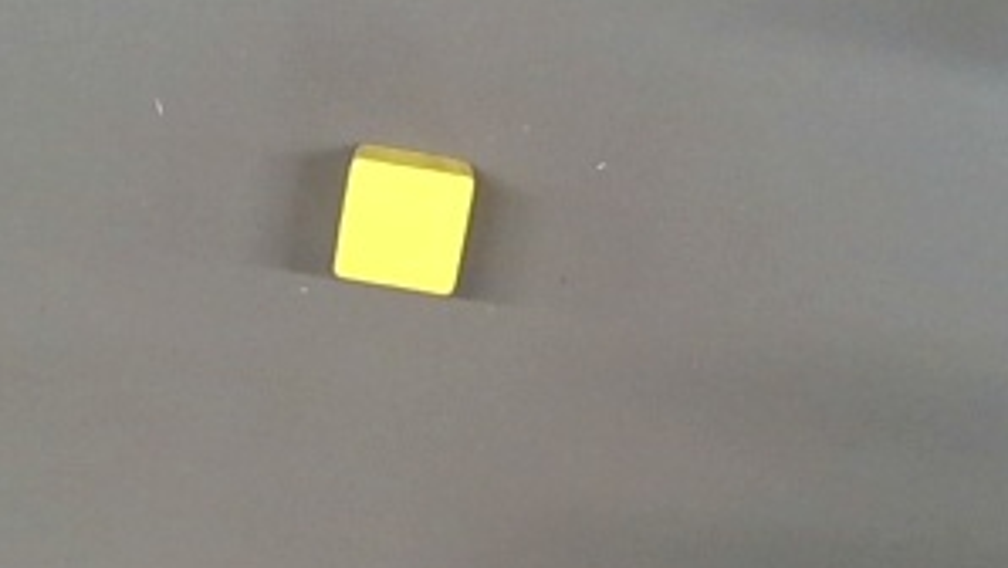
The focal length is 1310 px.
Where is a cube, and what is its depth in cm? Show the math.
Location: (404, 218)
Opposite edges: (394, 287), (417, 154)
Apparent size = √((417 - 394)² + (287 - 154)²) = 135 px
Physical size ≈ 5.4 cm
Distance = focal length × physical size / apparent size = 1310 × 5.4 / 135 = 52.4 cm
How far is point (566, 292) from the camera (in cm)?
58.1
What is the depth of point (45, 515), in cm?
61.7
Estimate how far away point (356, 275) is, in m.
0.532
